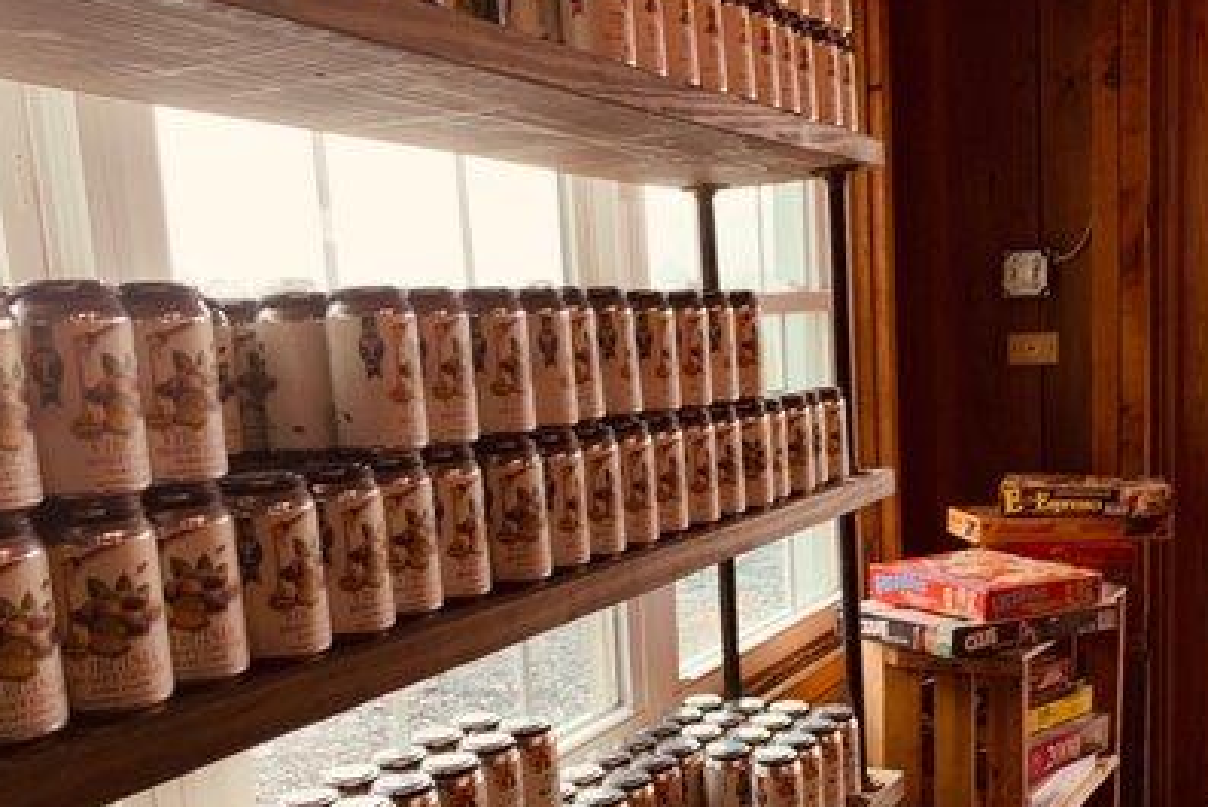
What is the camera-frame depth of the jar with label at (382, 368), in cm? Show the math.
Opposite edges: (366, 287), (383, 451)
Actual size across the line of sight ≈ 14.3 cm
Size in pixels = √((383 - 366)² + (451 - 287)²) = 165 px
Focal length ≈ 1270 px
Depth = focal length × actual size / size in pixels = 1270 × 14.3 / 165 = 110.1 cm
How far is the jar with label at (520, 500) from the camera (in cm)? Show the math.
Opposite edges: (508, 436), (524, 583)
Actual size across the line of sight ≈ 14.4 cm
Size in pixels = √((524 - 508)² + (583 - 436)²) = 148 px
Depth = focal length × actual size / size in pixels = 1270 × 14.4 / 148 = 123.6 cm
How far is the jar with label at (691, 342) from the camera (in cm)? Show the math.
Opposite edges: (687, 290), (699, 408)
Actual size across the line of sight ≈ 14.9 cm
Size in pixels = √((699 - 687)² + (408 - 290)²) = 119 px
Depth = focal length × actual size / size in pixels = 1270 × 14.9 / 119 = 159.0 cm
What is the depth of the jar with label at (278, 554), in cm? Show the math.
Opposite edges: (266, 470), (296, 659)
Actual size across the line of sight ≈ 14.8 cm
Size in pixels = √((296 - 266)² + (659 - 470)²) = 191 px
Depth = focal length × actual size / size in pixels = 1270 × 14.8 / 191 = 98.4 cm
